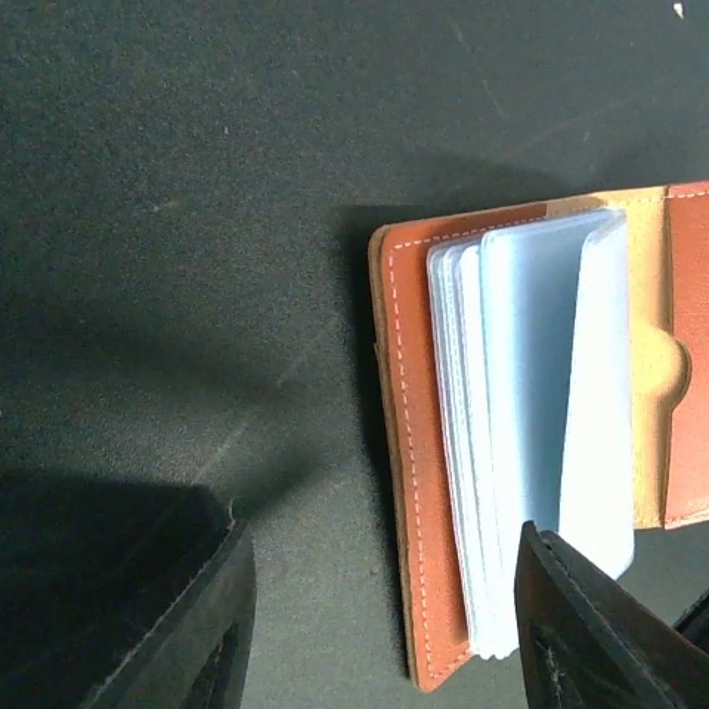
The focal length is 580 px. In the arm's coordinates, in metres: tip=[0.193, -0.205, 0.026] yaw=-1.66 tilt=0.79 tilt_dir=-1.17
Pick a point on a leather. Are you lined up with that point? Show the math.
Leather: at (708, 240)
Where the gripper would land if it went straight down: (319, 526)
Offset right in the picture ≈ 0.103 m
Offset up in the picture ≈ 0.057 m
Picture right, in the arm's axes = (cos(yaw), sin(yaw)) = (cos(-1.66), sin(-1.66)) = (-0.089, -0.996)
Picture up, in the arm's axes = (-sin(yaw), cos(yaw)) = (0.996, -0.089)
Move = offset right * picture right + offset up * picture up = 0.103 * (-0.089, -0.996) + 0.057 * (0.996, -0.089) = (0.048, -0.108) m
Target = tip + move = (0.193, -0.205) + (0.048, -0.108) = (0.241, -0.313) m
Length of the move = sqrt(0.048^2 + (-0.108)^2) = 0.118 m
Lined up (within 0.02 m)? 0.118 >= 0.02, so no
